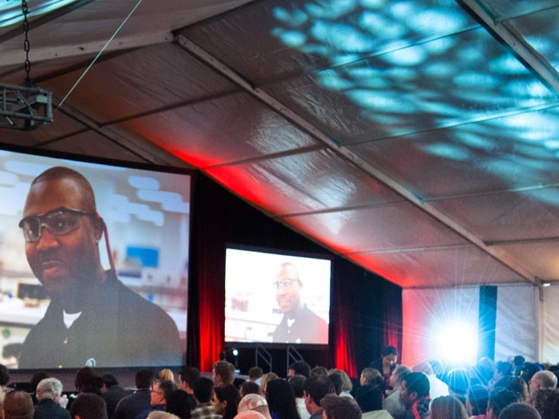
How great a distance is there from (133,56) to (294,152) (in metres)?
3.08

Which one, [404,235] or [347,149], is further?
[404,235]

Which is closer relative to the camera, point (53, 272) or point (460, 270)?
point (53, 272)

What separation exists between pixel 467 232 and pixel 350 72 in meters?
4.98

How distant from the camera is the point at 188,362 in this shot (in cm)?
1501

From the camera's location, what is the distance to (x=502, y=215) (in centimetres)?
1445

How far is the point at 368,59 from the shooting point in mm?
10966

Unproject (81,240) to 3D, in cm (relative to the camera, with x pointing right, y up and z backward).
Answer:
(-300, -46, -1329)

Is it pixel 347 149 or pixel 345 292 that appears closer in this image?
pixel 347 149

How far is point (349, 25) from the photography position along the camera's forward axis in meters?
10.4

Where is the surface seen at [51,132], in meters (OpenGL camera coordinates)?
(-3.75, 1.29, -14.45)

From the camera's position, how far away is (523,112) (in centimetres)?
1143

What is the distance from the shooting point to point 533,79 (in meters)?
10.8

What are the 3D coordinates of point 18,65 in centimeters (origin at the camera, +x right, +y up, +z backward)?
(-309, 172, -1041)

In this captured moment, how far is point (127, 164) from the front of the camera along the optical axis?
555 inches

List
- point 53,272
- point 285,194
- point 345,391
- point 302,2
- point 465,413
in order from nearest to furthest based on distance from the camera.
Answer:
1. point 465,413
2. point 345,391
3. point 302,2
4. point 53,272
5. point 285,194

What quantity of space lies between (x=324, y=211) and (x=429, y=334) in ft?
12.7

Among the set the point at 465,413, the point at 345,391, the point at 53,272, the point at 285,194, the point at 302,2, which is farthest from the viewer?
the point at 285,194

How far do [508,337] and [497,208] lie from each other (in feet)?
12.3

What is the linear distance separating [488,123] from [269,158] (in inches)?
145

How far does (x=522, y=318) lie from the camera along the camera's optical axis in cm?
1685

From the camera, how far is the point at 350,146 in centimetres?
1327

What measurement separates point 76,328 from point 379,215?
539cm
